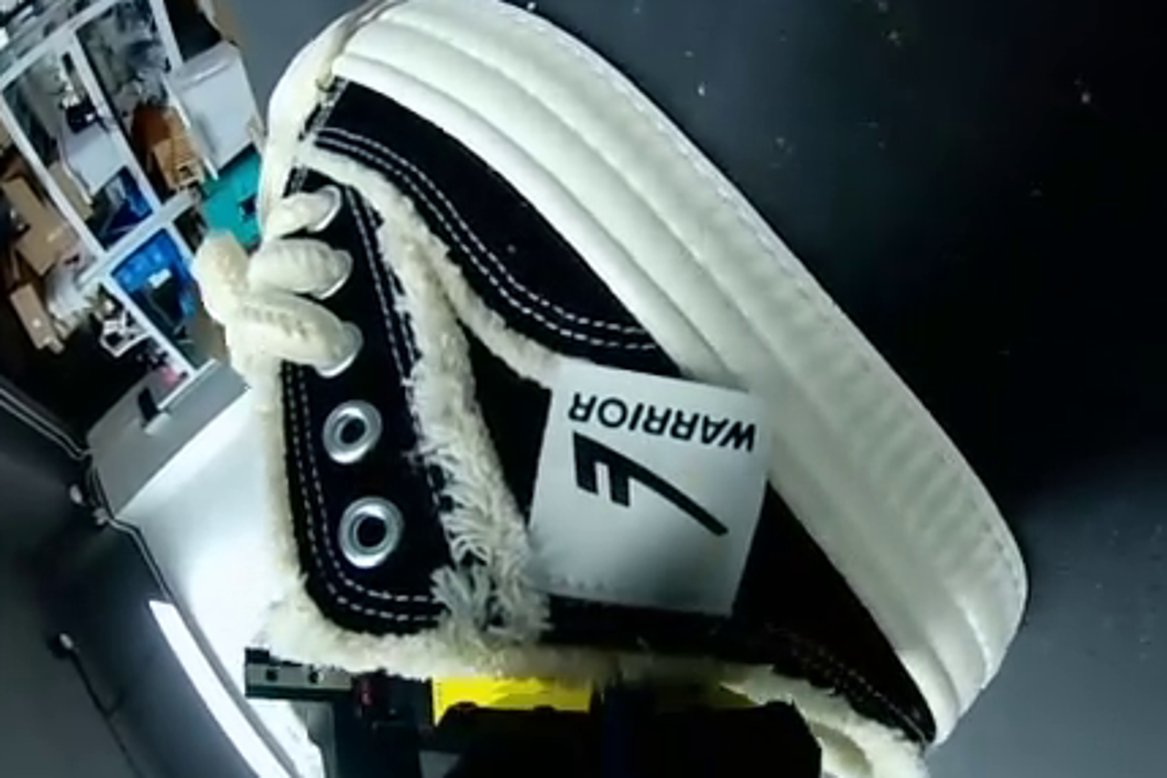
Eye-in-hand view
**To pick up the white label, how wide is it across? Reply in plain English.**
I'd put it at 3.2 centimetres.

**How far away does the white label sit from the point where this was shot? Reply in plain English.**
About 8.1 centimetres.

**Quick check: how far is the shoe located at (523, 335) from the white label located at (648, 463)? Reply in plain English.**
Roughly 3.0 centimetres.

